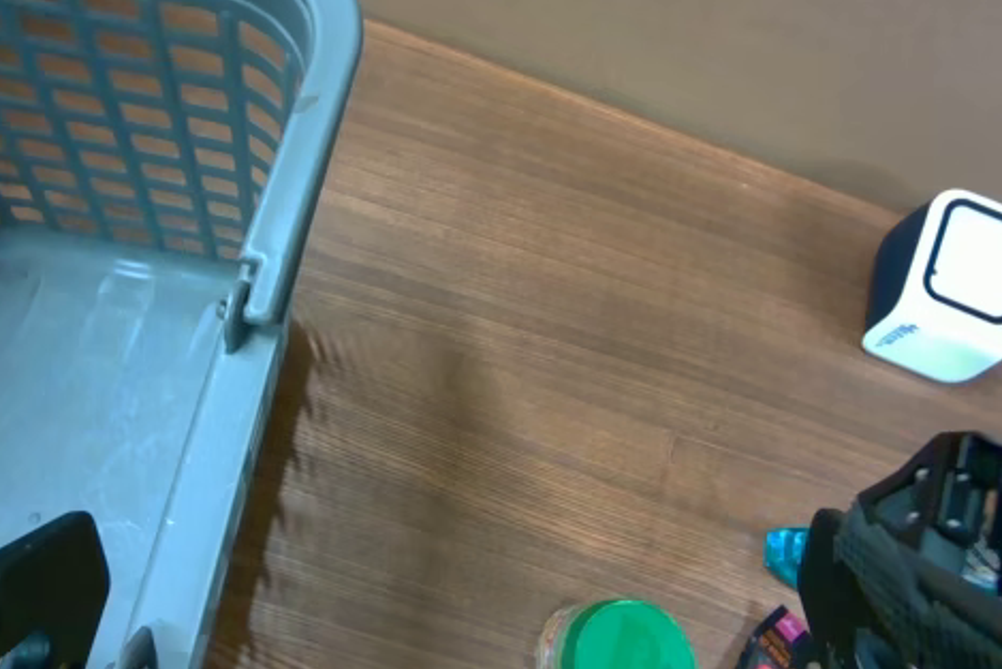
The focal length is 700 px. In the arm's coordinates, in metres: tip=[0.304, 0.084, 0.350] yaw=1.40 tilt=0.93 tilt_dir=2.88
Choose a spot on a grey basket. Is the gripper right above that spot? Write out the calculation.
Grey basket: at (63, 78)
Going straight down, the gripper lands at: (375, 626)
Gap right in the picture ~ -0.172 m
Gap up in the picture ~ 0.234 m
Picture right, in the arm's axes = (cos(yaw), sin(yaw)) = (cos(1.40), sin(1.40)) = (0.170, 0.985)
Picture up, in the arm's axes = (-sin(yaw), cos(yaw)) = (-0.985, 0.170)
Move = gap right * picture right + gap up * picture up = -0.172 * (0.170, 0.985) + 0.234 * (-0.985, 0.170) = (-0.260, -0.130) m
Goal = tip + move = (0.304, 0.084) + (-0.260, -0.130) = (0.044, -0.046) m
Length of the move = sqrt((-0.260)**2 + (-0.130)**2) = 0.291 m
Lined up (within 0.02 m)? 0.291 >= 0.02, so no
